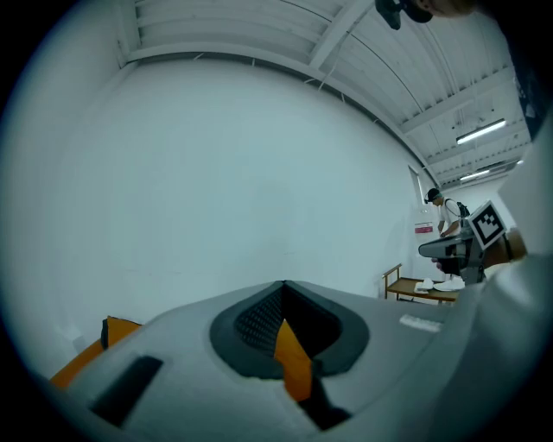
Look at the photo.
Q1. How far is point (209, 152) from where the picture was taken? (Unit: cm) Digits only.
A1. 58.7

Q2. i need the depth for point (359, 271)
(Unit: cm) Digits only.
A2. 80.3

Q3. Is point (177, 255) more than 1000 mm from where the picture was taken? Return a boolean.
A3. false

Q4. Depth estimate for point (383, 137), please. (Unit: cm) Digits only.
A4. 136.0

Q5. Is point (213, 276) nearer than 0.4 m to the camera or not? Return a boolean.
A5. false

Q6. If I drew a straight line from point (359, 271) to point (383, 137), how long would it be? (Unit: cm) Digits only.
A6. 184.3

